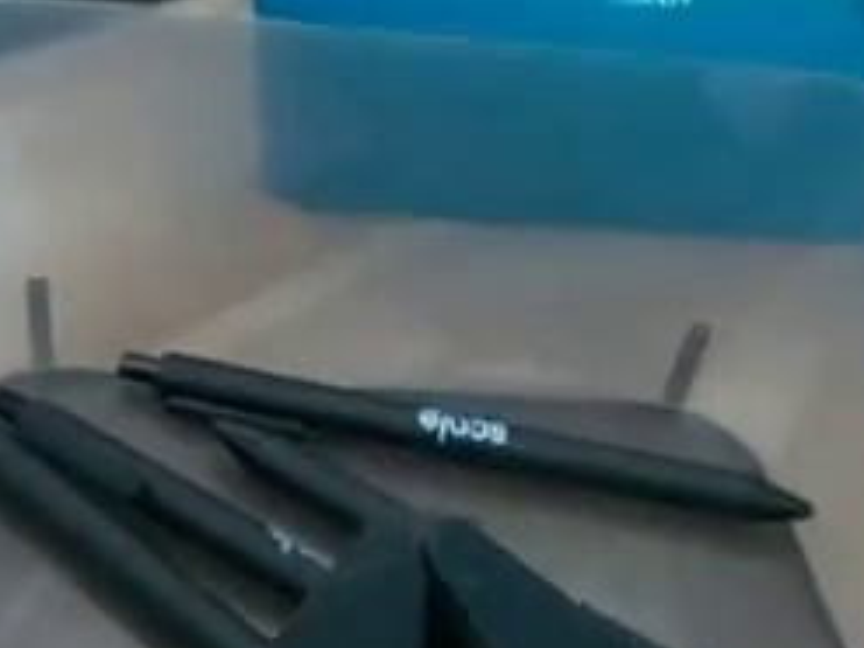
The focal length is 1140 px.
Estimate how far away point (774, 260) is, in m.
0.235
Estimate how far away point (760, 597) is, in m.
0.222
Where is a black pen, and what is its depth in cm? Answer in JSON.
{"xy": [204, 387], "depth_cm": 24.2}
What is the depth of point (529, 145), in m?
0.225
